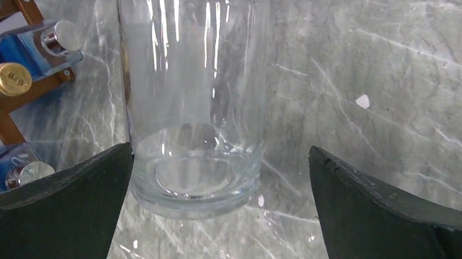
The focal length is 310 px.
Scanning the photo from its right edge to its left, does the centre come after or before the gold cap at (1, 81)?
before
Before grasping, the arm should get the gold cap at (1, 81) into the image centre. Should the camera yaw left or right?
left
